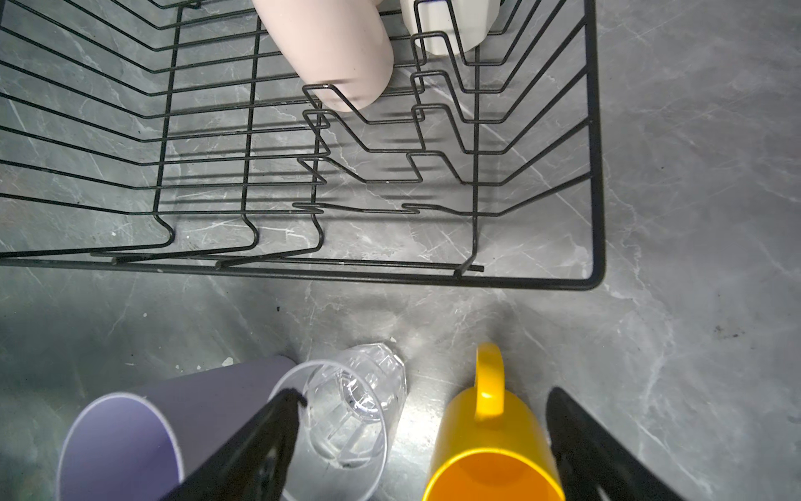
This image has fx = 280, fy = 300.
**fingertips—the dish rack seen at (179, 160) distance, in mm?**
Approx. 384 millimeters

